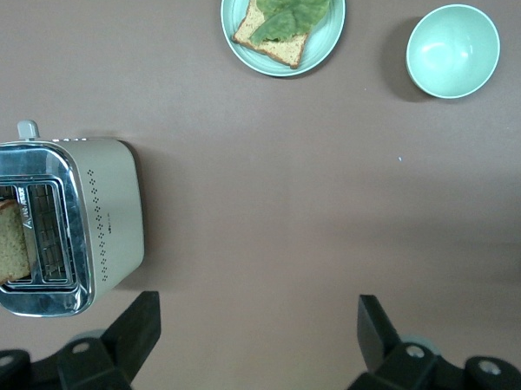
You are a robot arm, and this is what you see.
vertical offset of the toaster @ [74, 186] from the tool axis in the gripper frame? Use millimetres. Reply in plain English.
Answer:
In the eye-in-hand camera, the up/down gap between the gripper's aim and the toaster @ [74, 186] is 36 mm up.
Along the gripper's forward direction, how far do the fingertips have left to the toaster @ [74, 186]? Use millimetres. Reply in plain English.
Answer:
In the gripper's forward direction, the gap from the tips to the toaster @ [74, 186] measures 287 mm.
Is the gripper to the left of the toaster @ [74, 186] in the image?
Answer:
no
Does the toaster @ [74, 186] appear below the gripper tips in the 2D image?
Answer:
No.
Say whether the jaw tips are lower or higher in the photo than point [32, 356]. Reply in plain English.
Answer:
In the photo, the jaw tips appear higher than point [32, 356].
